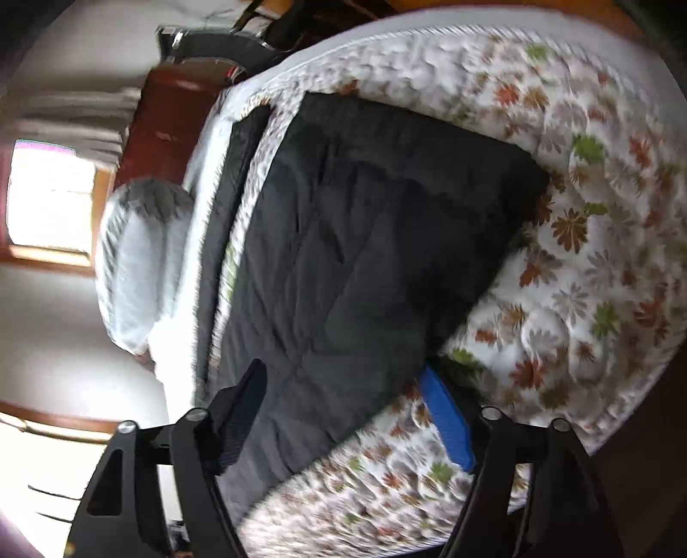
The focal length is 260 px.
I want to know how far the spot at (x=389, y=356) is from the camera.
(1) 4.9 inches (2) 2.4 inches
(1) 4.9 inches
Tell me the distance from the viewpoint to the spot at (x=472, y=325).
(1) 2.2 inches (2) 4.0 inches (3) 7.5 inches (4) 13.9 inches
(2) 4.0 inches
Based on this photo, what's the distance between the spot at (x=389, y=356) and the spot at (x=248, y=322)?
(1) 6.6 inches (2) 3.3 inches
(1) 6.6 inches
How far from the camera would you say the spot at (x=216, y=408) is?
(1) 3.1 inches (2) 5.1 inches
(1) 3.1 inches
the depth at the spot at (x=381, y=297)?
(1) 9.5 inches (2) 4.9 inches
(2) 4.9 inches
